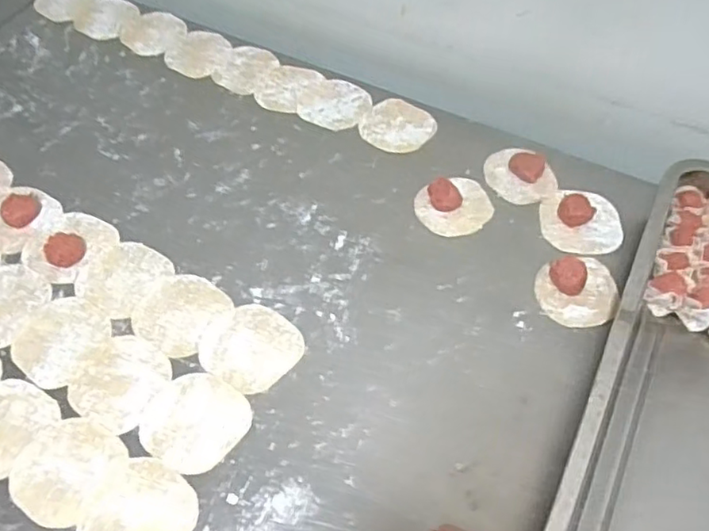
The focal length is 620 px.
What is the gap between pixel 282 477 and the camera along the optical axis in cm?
49.5

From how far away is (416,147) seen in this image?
2.314 feet

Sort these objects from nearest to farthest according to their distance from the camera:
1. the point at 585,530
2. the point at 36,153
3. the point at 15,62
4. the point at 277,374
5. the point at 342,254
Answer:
the point at 585,530 < the point at 277,374 < the point at 342,254 < the point at 36,153 < the point at 15,62

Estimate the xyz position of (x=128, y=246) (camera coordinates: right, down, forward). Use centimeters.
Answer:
(-22.4, -1.9, 61.8)

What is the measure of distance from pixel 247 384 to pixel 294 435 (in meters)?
0.062

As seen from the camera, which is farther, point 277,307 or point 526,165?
point 526,165

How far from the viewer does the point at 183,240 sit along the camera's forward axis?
624 millimetres

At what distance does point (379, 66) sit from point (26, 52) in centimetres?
44.3

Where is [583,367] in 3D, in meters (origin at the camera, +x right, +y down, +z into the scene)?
(0.202, 0.090, 0.549)

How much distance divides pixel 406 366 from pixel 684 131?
0.398m

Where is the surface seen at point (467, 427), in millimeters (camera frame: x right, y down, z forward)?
(95, 136, 522)

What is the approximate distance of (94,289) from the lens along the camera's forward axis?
58.9cm

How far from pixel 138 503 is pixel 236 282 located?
211 millimetres

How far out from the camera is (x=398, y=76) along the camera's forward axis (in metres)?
0.761

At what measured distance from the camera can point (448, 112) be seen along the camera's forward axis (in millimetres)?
747

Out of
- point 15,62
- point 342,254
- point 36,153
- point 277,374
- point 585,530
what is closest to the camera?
point 585,530

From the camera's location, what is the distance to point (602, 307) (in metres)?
0.580

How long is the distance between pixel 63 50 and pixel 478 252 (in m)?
0.577

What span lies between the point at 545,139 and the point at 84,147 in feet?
1.704

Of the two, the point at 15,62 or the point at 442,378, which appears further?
the point at 15,62

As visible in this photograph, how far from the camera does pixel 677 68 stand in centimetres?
64.4

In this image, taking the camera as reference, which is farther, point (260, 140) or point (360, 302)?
point (260, 140)

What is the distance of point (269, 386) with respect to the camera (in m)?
0.538
